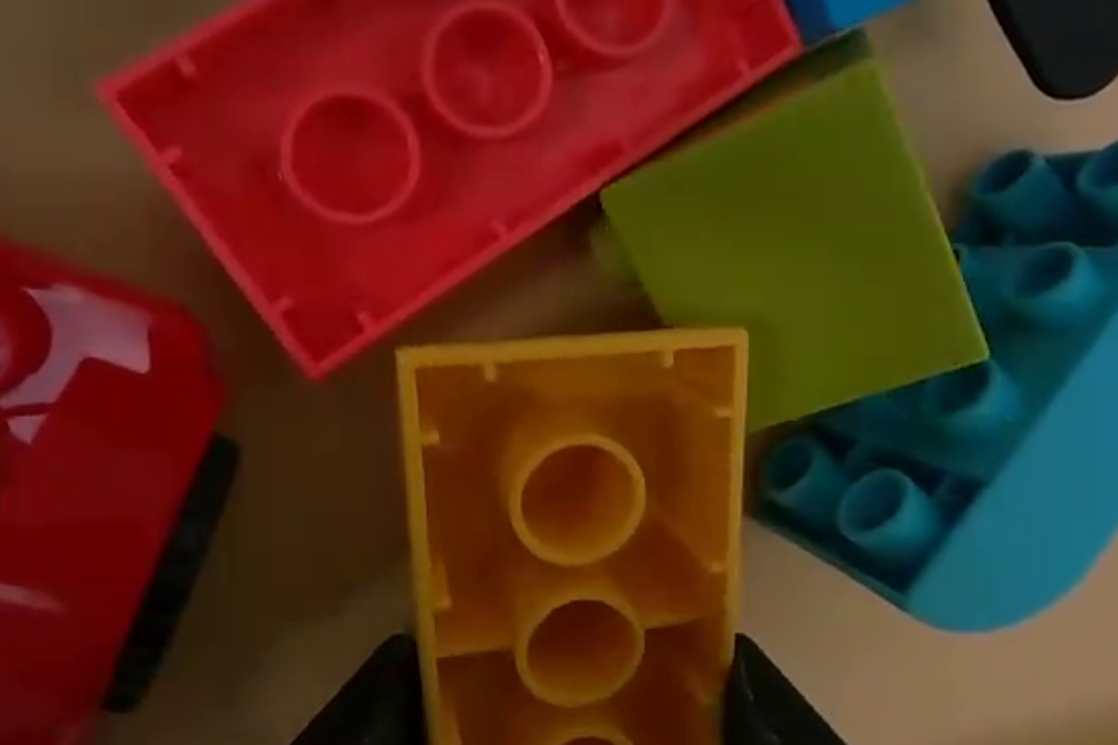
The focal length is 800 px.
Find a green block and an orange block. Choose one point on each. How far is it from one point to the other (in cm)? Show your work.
Green block: at (788, 223), depth ≈ 7.9 cm
Orange block: at (539, 713), depth ≈ 8.4 cm
Gap across the image ≈ 5.6 cm
Depth gap = 8.4 − 7.9 = 0.5 cm
Distance = √(gap across the image² + depth gap²) = √(5.6² + 0.5²) = 5.6 cm
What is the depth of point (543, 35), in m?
0.08
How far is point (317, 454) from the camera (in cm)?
9.2
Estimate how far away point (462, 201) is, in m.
0.08
